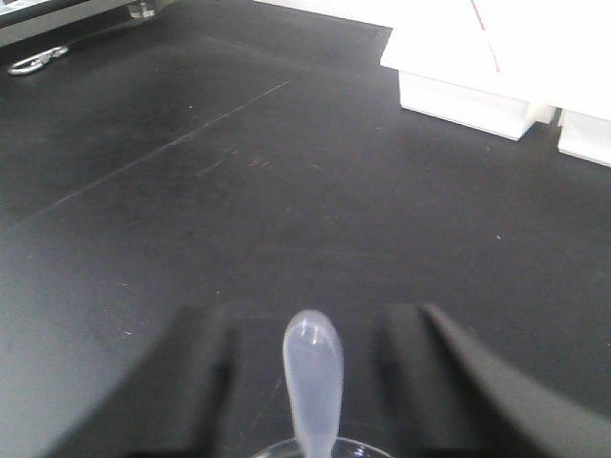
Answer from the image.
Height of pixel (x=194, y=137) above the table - 0.000 metres
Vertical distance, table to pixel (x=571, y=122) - 0.050 metres
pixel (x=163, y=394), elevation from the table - 0.171 metres
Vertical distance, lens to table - 0.240 metres
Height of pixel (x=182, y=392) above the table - 0.170 metres
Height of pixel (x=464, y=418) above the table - 0.168 metres
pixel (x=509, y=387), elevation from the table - 0.170 metres
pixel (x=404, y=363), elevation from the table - 0.162 metres
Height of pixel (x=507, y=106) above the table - 0.048 metres
